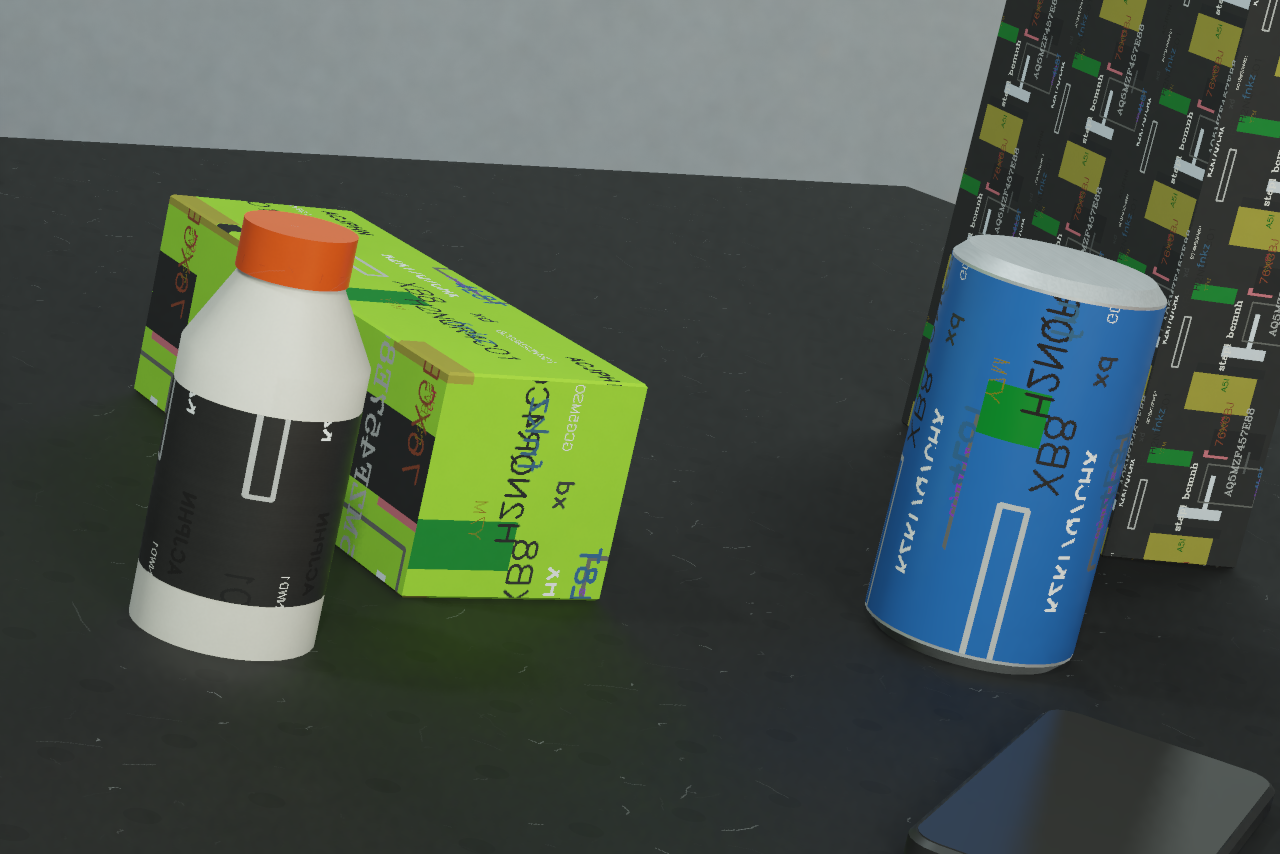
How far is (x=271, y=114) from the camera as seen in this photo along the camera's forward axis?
399.1cm

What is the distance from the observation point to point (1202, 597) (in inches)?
43.57

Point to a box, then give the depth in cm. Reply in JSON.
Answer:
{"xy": [445, 417], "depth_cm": 89.9}

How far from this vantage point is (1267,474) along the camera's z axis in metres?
1.32

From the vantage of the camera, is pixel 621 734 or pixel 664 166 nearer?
pixel 621 734

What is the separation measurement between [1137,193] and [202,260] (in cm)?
33.4

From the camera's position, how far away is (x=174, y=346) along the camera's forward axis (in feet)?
3.40

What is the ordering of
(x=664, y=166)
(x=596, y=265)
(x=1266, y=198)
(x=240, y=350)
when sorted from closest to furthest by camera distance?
(x=240, y=350), (x=1266, y=198), (x=596, y=265), (x=664, y=166)

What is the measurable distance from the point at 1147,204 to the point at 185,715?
469mm

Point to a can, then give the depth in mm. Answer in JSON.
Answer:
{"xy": [1014, 453], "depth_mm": 947}

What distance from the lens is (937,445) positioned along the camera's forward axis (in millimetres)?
959

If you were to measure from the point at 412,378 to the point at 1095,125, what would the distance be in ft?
1.15

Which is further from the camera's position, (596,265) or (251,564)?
(596,265)

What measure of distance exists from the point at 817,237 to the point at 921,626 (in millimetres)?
671

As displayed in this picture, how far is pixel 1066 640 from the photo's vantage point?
975 millimetres

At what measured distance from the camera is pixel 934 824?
2.638ft

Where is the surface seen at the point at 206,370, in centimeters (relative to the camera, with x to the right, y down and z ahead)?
(-11.0, -1.4, 81.8)

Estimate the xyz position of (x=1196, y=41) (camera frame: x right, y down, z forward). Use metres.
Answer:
(0.192, -0.133, 1.107)

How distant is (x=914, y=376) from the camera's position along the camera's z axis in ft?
4.12
